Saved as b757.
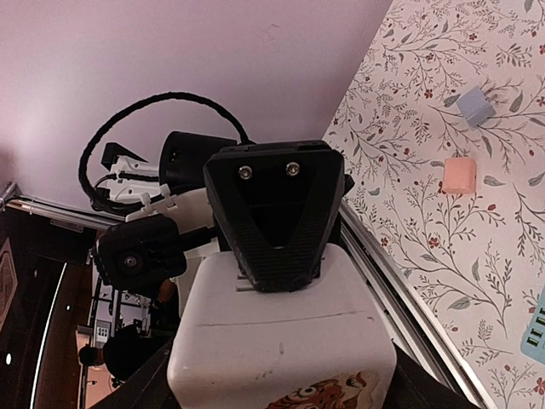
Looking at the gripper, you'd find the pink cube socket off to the right in this shot.
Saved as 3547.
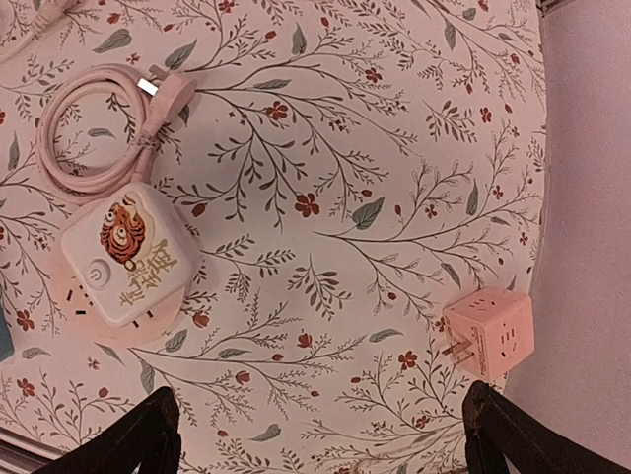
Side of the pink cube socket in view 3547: right.
